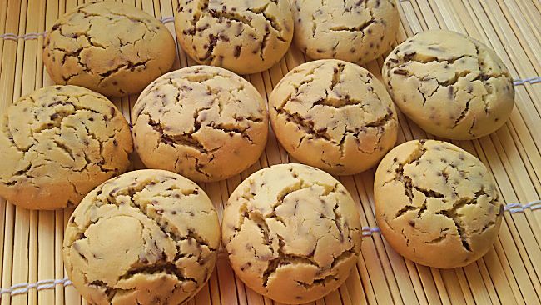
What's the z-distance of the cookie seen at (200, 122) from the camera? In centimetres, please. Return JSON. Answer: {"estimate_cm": 34.2}
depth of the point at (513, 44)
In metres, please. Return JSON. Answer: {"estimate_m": 0.407}
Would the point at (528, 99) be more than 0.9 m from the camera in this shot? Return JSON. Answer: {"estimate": false}
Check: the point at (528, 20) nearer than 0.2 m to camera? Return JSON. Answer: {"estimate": false}
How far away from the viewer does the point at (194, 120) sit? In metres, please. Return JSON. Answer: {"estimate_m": 0.342}
